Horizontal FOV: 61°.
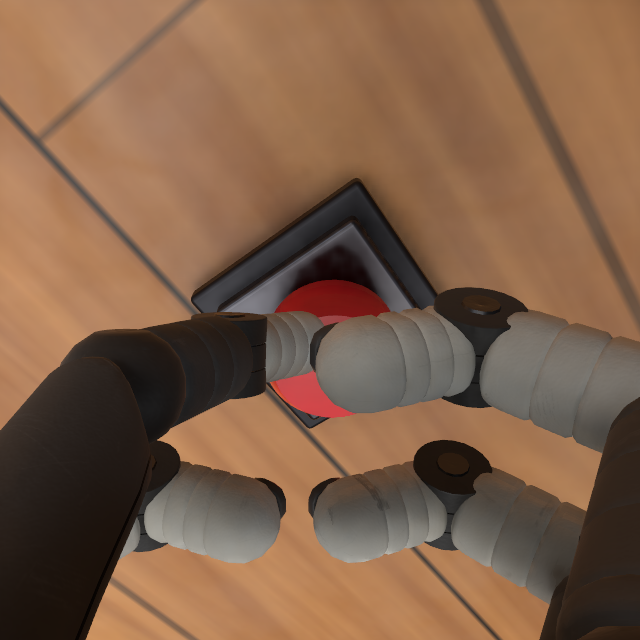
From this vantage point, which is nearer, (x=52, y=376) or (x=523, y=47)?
(x=52, y=376)

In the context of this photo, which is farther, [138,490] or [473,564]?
[473,564]

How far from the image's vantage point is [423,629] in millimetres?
283

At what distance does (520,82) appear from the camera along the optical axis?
0.159 m

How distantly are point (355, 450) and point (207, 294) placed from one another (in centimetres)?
9.3

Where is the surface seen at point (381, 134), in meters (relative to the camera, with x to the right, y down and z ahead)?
(0.019, -0.057, 0.166)

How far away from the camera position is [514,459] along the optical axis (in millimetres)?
228

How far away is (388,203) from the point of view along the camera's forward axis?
0.577 ft

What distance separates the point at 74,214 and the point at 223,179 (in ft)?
0.167

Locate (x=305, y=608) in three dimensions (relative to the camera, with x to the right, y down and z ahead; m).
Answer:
(-0.007, 0.146, 0.273)

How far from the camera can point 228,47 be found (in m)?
0.154

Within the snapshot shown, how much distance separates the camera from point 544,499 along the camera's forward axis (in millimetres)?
104

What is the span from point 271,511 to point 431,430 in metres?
0.128

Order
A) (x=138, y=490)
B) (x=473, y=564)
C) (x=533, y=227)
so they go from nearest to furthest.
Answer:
(x=138, y=490) < (x=533, y=227) < (x=473, y=564)

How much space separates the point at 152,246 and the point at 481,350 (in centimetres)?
12.8

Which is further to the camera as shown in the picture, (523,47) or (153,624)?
(153,624)

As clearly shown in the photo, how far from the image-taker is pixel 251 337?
0.110 meters

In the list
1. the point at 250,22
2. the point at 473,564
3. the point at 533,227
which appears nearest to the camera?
the point at 250,22

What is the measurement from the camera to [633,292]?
19.2cm

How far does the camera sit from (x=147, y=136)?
0.542 ft

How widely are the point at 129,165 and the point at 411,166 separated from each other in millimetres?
89

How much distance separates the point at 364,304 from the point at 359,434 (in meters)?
0.083

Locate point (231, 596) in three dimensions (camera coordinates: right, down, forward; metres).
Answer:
(-0.044, 0.137, 0.268)
